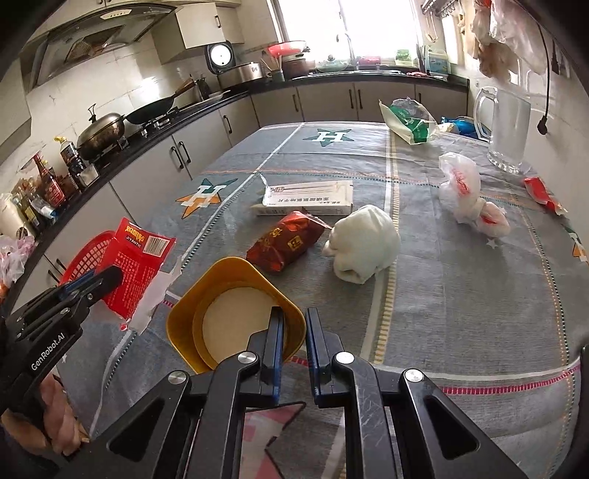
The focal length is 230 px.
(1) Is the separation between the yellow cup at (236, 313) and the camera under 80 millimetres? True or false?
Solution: false
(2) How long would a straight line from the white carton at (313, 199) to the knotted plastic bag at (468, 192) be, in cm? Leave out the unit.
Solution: 17.3
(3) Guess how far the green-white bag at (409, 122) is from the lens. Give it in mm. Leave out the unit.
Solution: 341
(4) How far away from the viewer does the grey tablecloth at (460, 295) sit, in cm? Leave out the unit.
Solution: 14.5
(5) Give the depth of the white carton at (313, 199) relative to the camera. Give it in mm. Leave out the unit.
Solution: 242
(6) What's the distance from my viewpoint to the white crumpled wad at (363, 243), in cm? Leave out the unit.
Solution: 14.3
